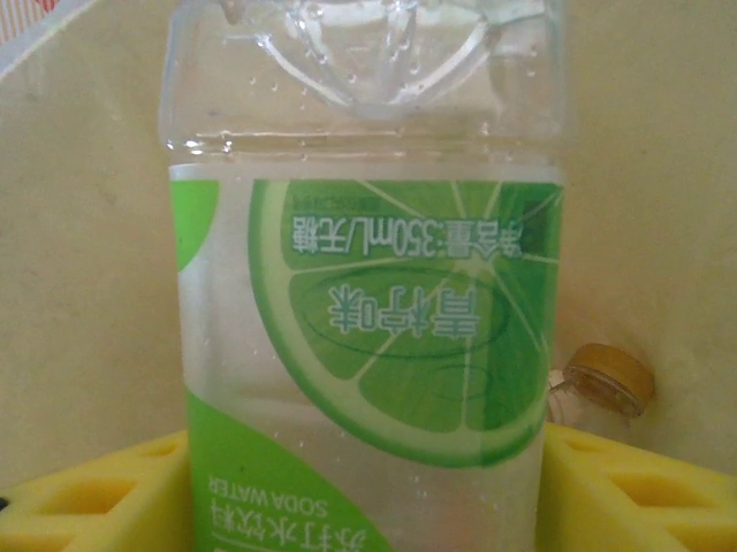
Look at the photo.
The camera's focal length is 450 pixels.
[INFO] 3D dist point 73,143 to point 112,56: 1.2 inches.
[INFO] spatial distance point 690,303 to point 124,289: 8.5 inches.
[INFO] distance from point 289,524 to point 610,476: 1.9 inches.
